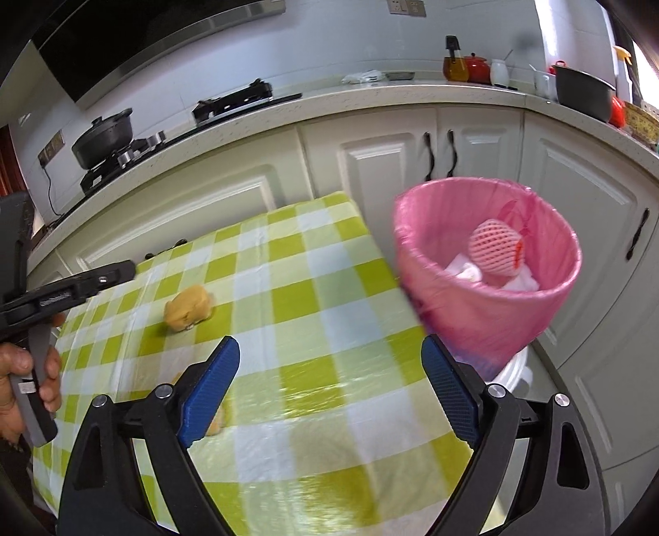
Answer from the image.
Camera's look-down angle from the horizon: 42 deg
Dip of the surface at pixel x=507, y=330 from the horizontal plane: 84 deg
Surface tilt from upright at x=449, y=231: 8 deg
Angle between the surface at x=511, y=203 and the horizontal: 82 deg
